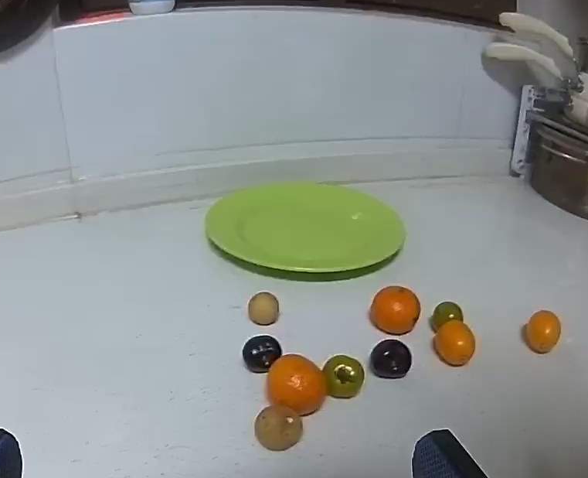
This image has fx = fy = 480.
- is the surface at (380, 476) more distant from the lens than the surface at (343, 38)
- no
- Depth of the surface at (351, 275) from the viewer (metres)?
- about 0.455 m
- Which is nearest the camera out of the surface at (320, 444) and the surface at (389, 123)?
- the surface at (320, 444)
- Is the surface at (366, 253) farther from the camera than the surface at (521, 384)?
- yes
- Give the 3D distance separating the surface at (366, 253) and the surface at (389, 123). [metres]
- about 0.286 m
